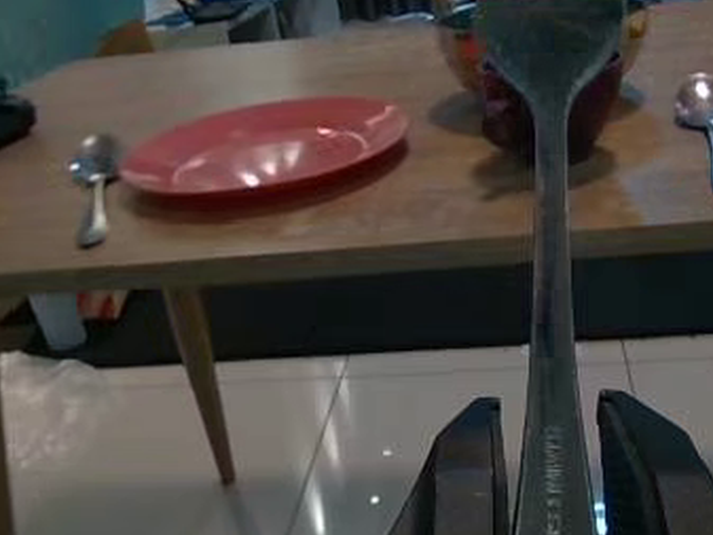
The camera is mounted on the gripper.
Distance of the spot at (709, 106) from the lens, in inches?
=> 22.1
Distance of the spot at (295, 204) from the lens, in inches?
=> 21.1
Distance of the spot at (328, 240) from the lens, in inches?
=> 18.9
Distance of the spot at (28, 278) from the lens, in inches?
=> 20.4
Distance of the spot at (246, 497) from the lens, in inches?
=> 52.2
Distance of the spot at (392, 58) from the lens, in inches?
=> 33.9
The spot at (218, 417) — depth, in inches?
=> 51.4
